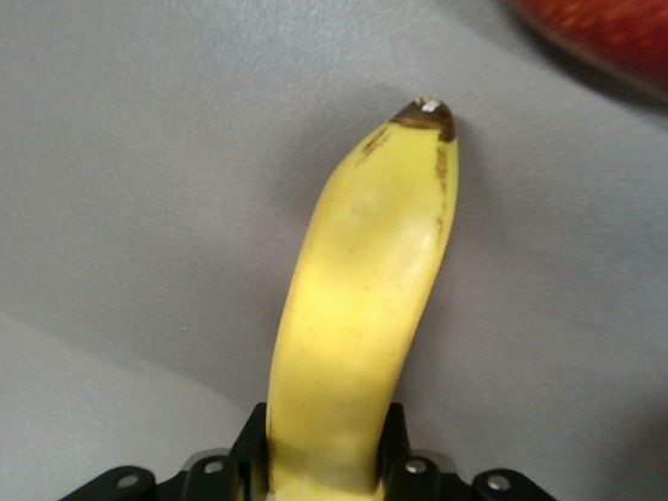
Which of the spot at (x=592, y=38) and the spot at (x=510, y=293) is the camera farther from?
spot at (x=510, y=293)
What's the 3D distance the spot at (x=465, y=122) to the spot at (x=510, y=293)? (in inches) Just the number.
2.1
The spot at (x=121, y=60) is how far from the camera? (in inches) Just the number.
5.9
